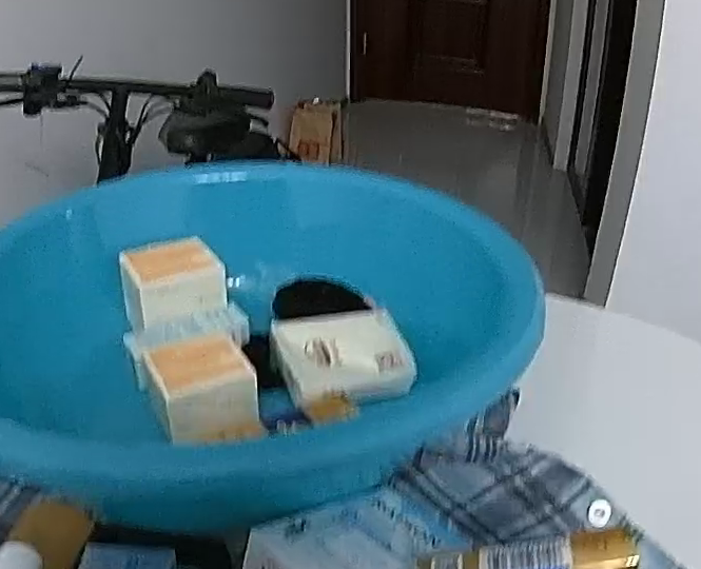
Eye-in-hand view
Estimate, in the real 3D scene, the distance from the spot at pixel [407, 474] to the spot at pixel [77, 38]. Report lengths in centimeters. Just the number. 138.4
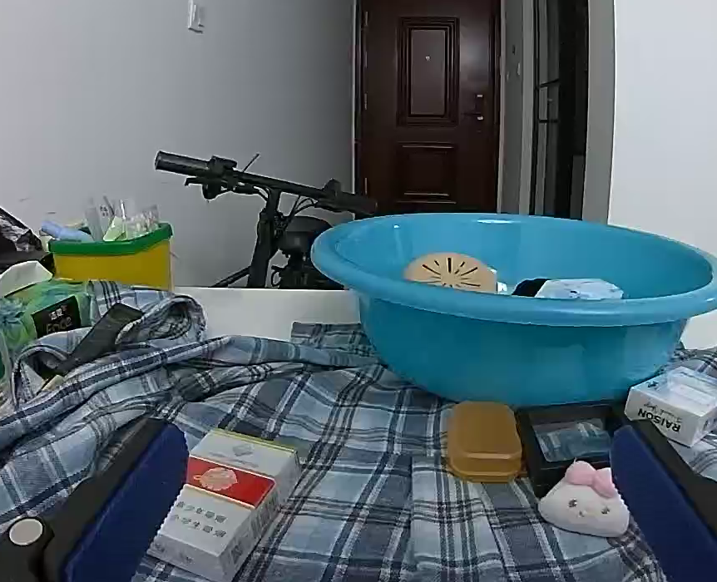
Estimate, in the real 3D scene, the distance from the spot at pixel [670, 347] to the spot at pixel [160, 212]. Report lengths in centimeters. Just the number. 119.5
